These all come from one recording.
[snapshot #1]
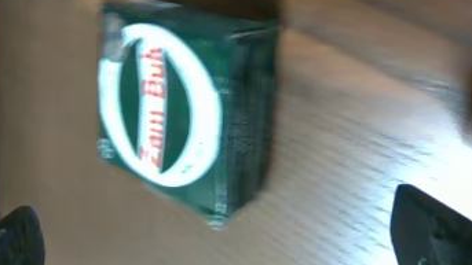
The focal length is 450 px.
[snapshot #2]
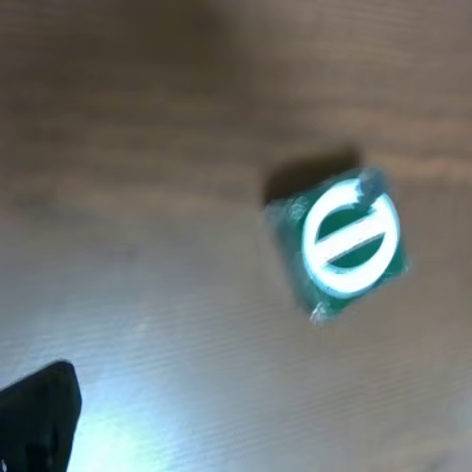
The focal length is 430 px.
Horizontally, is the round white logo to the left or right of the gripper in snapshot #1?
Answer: left
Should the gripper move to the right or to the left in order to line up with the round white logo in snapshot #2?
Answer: right
